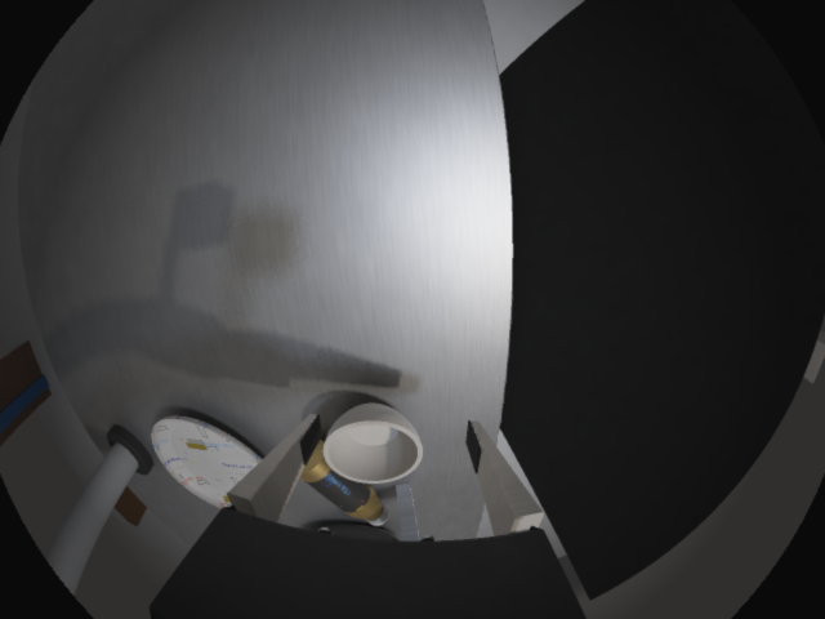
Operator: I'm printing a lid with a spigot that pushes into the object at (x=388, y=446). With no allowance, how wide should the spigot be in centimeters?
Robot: 7
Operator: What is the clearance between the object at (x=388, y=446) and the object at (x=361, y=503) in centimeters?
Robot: 1
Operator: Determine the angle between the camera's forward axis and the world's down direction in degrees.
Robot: 21
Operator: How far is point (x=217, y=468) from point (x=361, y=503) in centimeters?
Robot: 19
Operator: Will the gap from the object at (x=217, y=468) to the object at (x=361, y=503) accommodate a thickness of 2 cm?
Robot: Yes.
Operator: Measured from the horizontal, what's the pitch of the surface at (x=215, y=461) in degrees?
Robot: 0
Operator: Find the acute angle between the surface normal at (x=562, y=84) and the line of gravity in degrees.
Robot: 90
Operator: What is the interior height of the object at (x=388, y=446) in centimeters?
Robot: 3
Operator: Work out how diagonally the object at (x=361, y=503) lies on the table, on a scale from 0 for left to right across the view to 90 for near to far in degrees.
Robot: 65
